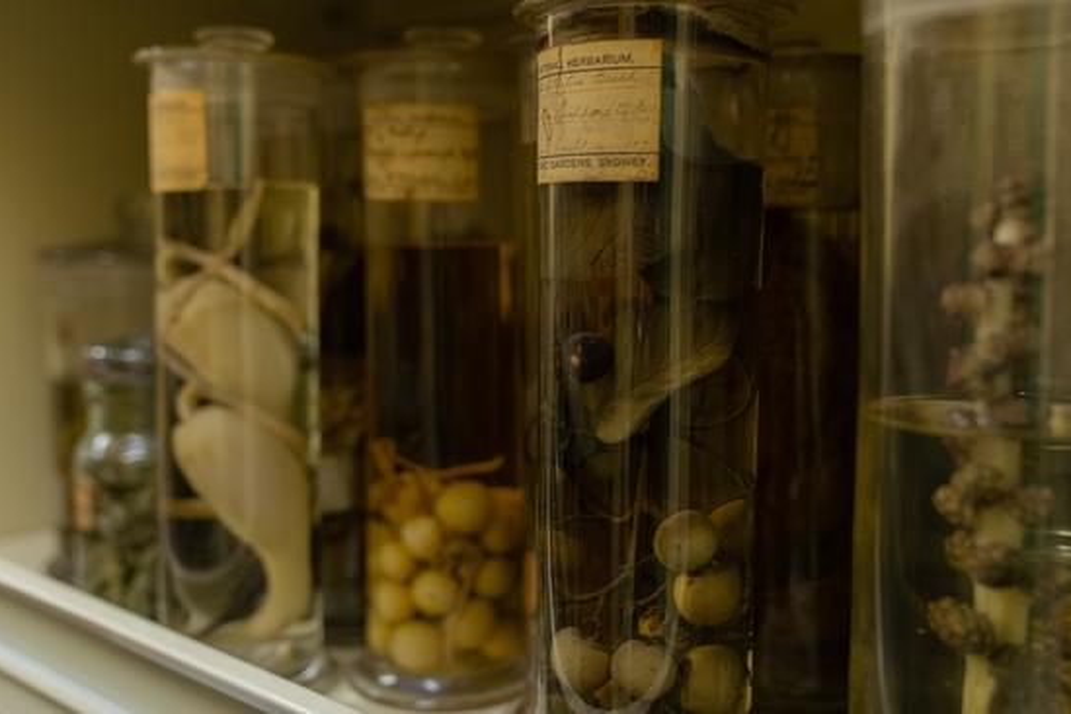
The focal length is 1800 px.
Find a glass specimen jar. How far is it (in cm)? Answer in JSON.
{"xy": [237, 344], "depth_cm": 89.9}
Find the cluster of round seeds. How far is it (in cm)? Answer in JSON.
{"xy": [445, 574], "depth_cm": 86.8}
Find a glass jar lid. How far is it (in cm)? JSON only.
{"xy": [231, 59], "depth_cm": 89.6}
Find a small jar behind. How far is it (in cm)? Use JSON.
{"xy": [116, 476], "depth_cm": 101.1}
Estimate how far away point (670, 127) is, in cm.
70.2
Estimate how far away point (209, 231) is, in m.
0.899
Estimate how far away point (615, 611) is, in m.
0.723
